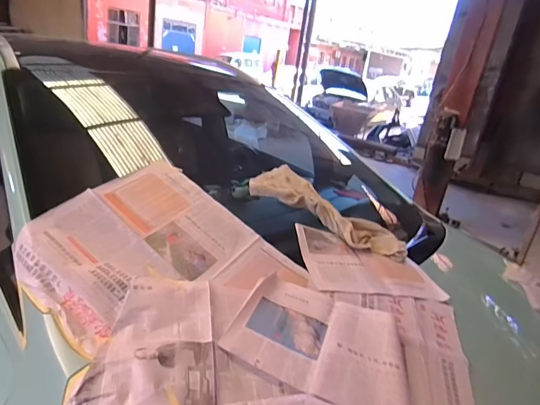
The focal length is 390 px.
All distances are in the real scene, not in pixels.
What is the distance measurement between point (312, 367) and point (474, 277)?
1.710 metres

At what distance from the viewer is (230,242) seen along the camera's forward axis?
1.062 meters

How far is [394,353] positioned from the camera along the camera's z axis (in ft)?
2.753

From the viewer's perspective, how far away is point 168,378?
680 millimetres

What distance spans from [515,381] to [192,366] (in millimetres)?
1646

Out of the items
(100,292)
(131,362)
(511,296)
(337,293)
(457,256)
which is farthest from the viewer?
(457,256)

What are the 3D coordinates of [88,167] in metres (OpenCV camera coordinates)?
(-1.000, -0.192, 2.085)

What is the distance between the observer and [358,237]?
1.260m

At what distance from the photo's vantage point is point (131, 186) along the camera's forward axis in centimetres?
105.2

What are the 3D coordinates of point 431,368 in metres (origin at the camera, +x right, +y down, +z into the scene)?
(0.349, 0.360, 0.883)

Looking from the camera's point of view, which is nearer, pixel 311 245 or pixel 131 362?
pixel 131 362

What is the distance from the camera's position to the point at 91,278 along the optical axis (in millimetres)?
815

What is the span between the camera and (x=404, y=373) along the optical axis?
2.659 feet

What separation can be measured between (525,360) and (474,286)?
50.7 cm

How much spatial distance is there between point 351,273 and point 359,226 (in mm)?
260

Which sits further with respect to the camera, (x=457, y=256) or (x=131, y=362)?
(x=457, y=256)

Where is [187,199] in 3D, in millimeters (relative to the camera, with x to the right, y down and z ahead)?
(-237, -8, 1100)

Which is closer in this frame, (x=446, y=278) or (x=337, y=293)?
(x=337, y=293)

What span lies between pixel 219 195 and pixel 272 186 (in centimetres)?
24.6

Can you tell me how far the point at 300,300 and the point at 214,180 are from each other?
197.6cm

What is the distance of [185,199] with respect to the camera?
3.606ft

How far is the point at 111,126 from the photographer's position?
2.691 m

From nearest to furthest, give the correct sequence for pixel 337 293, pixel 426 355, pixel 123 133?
pixel 426 355 < pixel 337 293 < pixel 123 133
